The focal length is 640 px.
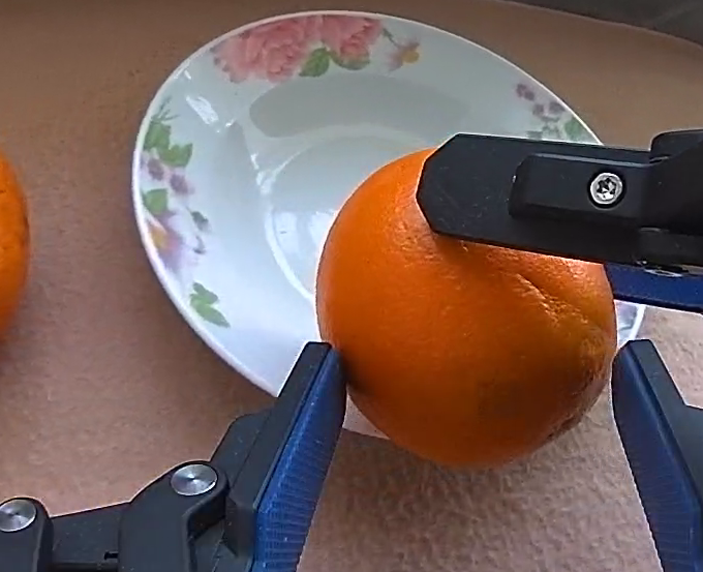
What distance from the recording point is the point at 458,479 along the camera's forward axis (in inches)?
7.21

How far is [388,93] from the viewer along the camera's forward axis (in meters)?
0.252

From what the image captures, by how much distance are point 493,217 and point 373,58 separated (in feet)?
0.564

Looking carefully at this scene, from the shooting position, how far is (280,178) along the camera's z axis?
22.4 cm

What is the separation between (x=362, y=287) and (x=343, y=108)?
14.3 centimetres

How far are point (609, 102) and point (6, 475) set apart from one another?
31.9 centimetres

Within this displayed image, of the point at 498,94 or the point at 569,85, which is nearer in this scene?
the point at 498,94

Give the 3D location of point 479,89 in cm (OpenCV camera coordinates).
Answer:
(5.3, -8.3, 25.6)

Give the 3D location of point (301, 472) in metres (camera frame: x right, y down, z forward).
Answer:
(-0.009, 0.029, 0.097)

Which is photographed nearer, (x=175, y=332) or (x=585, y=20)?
(x=175, y=332)

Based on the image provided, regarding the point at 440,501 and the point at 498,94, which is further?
the point at 498,94

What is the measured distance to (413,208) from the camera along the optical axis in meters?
0.121

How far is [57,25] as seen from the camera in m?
0.240

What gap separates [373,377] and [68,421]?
0.100m

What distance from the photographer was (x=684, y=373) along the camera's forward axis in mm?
223

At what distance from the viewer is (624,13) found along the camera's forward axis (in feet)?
1.124

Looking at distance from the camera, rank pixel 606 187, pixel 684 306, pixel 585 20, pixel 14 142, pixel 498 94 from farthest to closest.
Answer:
1. pixel 585 20
2. pixel 498 94
3. pixel 14 142
4. pixel 684 306
5. pixel 606 187

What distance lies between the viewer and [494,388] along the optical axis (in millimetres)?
111

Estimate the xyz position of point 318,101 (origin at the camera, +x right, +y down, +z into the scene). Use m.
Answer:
(-0.014, -0.071, 0.241)

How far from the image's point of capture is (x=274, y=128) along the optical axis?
0.752 ft

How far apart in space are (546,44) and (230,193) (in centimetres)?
20.8

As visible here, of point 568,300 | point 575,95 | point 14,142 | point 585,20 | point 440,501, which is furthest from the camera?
point 585,20

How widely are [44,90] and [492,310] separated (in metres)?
0.204
